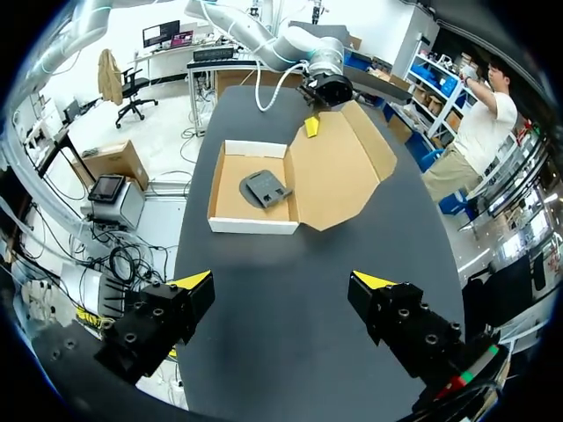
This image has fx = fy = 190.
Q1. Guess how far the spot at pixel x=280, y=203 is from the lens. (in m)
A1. About 0.353 metres.

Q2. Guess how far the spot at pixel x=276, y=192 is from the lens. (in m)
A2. About 0.341 metres.

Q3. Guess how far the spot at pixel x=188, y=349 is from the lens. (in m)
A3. About 0.192 metres.

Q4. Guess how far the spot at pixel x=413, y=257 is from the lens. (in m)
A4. About 0.342 metres.

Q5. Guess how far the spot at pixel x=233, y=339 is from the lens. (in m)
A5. About 0.217 metres.

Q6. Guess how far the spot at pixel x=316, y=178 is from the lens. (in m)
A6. About 0.305 metres.

